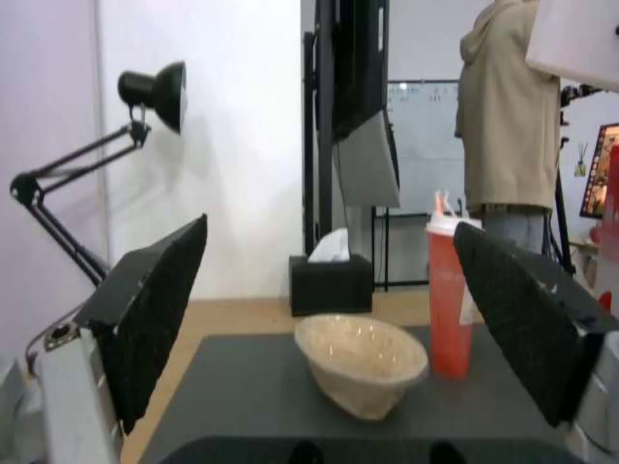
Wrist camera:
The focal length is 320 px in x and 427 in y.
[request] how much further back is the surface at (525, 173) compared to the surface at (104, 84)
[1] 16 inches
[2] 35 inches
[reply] 1
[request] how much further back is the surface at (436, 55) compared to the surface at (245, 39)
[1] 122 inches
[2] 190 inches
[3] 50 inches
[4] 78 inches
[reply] 4
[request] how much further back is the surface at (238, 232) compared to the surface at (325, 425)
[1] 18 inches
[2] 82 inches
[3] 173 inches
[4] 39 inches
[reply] 1
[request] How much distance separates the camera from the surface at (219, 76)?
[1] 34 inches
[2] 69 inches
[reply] 1
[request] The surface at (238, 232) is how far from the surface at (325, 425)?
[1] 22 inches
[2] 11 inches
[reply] 1
